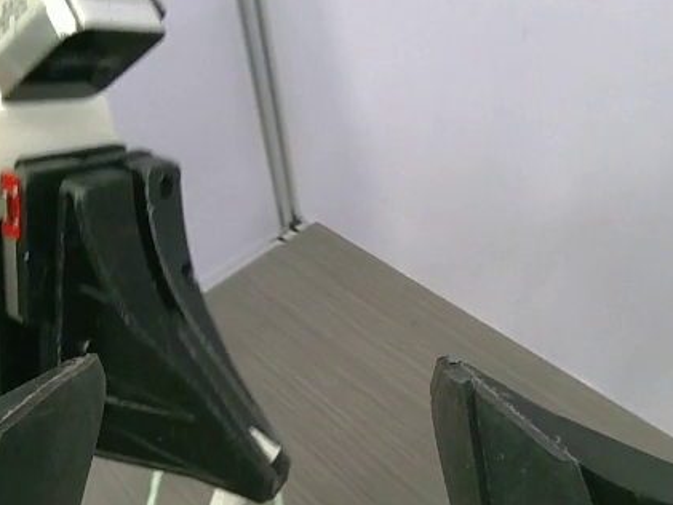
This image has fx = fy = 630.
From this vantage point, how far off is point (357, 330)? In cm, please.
83.0 cm
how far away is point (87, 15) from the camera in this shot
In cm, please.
16.8 cm
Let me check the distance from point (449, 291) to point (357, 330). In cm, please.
13.2 cm
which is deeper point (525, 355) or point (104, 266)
point (525, 355)
